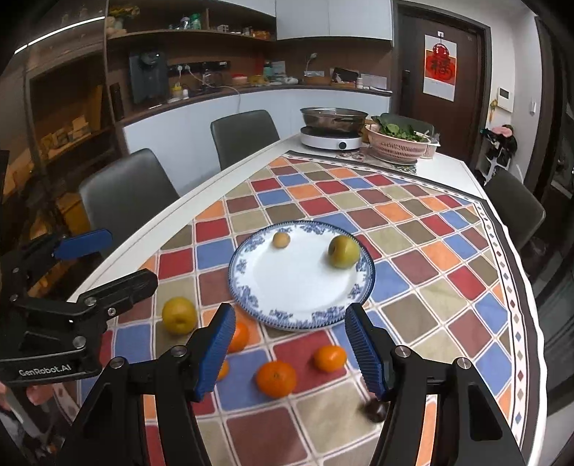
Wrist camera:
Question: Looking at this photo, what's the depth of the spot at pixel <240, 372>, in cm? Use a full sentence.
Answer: The z-distance from the camera to the spot at pixel <240, 372> is 21.5 cm.

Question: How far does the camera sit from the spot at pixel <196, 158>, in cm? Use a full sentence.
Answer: From the viewpoint of this photo, the spot at pixel <196, 158> is 112.8 cm away.

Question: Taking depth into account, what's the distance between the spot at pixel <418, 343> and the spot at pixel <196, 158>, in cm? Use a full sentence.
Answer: The spot at pixel <196, 158> lies at a distance from the spot at pixel <418, 343> of about 125.1 cm.

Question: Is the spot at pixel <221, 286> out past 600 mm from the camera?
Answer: no

